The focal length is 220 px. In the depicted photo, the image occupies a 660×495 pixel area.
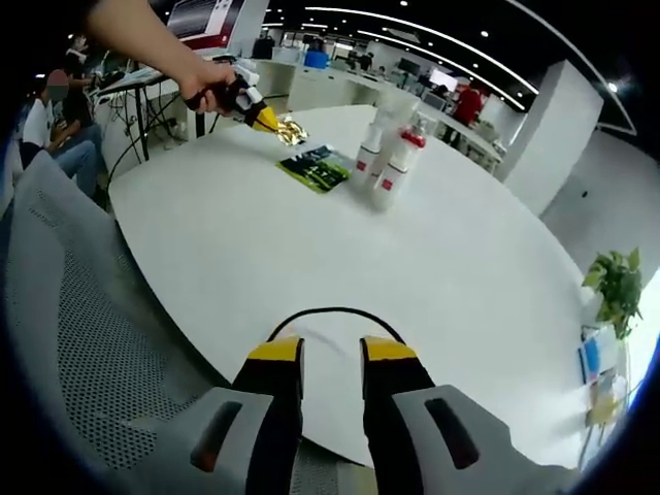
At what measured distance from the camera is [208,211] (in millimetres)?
253

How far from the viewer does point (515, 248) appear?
0.423 m

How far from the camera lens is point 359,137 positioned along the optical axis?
1.806 feet

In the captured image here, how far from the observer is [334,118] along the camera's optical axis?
0.632 meters

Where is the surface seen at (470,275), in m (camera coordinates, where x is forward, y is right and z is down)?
(0.301, 0.225, 0.052)

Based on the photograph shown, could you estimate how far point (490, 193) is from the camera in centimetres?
62.2

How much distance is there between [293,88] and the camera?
91.78 inches

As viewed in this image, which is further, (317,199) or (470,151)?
(470,151)

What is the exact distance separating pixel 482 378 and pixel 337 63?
195.60 inches

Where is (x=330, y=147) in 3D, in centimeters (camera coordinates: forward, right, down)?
(45.2, -0.4, -21.3)

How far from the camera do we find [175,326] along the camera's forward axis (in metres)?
0.158

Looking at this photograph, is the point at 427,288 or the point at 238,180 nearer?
the point at 427,288

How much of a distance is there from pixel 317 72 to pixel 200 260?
284.5 centimetres

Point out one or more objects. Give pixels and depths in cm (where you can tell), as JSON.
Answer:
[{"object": "gold sachet", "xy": [292, 129], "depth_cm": 34.3}, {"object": "potted plant", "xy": [615, 284]}, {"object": "grey mesh chair", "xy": [73, 309]}, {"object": "green sachet", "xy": [315, 167], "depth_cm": 37.5}]

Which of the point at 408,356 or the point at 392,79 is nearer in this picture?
the point at 408,356

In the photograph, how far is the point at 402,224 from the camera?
33.5cm

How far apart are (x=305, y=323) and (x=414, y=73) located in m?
5.824

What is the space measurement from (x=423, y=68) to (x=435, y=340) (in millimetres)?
5922
